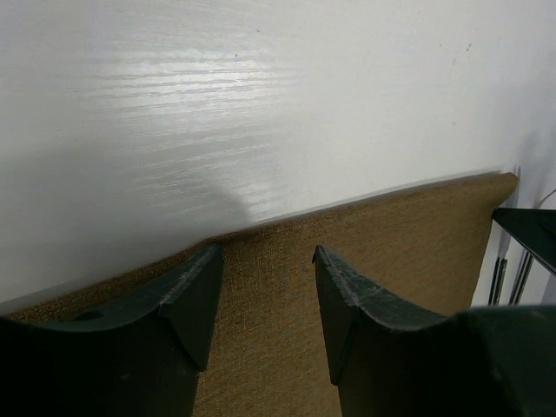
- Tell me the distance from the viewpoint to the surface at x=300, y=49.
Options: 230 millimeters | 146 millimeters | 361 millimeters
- 146 millimeters
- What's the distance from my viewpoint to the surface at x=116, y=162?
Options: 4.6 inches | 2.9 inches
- 4.6 inches
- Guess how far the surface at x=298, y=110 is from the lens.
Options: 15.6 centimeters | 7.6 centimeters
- 15.6 centimeters
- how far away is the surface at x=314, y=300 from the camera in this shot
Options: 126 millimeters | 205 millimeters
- 205 millimeters
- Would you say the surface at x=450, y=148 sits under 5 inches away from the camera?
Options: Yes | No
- No
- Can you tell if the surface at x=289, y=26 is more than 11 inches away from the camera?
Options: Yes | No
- No
